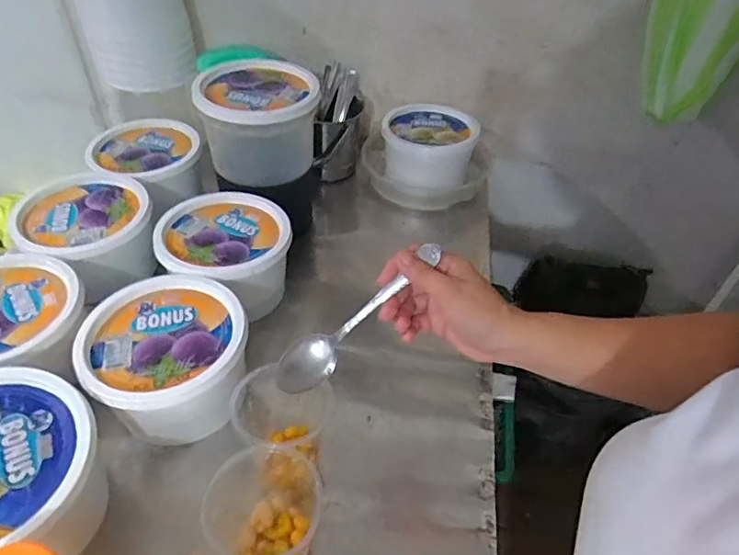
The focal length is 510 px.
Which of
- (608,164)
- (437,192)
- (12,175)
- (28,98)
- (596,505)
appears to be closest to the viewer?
(596,505)

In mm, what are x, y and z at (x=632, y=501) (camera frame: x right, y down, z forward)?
(140, 119, 274)

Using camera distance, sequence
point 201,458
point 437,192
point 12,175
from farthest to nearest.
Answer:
point 12,175, point 437,192, point 201,458

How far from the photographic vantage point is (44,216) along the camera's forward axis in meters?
0.703

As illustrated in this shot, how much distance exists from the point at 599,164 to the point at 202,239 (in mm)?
908

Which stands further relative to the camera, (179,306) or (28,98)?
(28,98)

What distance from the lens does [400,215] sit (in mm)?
947

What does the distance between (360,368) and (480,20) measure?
0.683 meters

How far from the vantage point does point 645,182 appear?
1183 millimetres

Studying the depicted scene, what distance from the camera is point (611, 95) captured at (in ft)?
3.397

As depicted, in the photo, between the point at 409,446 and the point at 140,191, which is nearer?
the point at 409,446

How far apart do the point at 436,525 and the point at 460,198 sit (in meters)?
0.621

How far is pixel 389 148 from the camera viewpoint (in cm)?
94.5

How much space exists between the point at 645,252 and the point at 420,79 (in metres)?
0.721

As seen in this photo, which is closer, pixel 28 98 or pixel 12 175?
pixel 28 98

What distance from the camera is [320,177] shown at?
39.06 inches

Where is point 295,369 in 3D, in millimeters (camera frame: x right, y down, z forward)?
(-63, 78, 436)

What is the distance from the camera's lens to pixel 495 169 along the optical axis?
1.176 m

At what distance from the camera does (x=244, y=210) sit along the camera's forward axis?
0.745 meters

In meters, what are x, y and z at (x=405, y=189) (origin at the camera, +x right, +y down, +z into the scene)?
(0.070, -0.169, 0.989)

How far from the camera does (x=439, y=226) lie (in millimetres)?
963

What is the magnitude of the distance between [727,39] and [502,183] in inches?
21.87

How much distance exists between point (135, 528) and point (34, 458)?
13.9 cm
